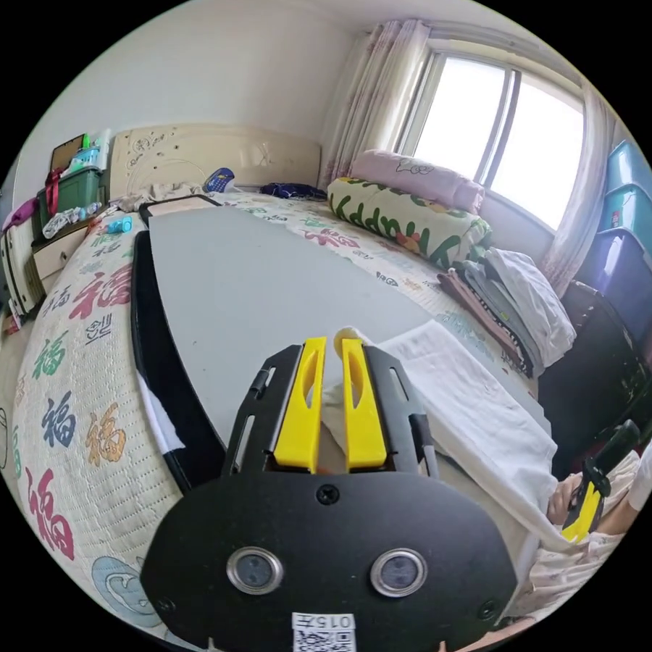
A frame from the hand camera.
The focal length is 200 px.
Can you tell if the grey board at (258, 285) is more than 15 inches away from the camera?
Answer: Yes.
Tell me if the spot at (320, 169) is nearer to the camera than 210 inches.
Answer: Yes.
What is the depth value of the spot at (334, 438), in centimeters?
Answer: It's roughly 28.4 centimeters from the lens.
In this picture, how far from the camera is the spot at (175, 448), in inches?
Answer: Somewhere near 8.9 inches.
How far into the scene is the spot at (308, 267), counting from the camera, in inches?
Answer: I'd estimate 30.3 inches.
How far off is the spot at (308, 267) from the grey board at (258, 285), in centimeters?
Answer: About 24.0 centimeters.
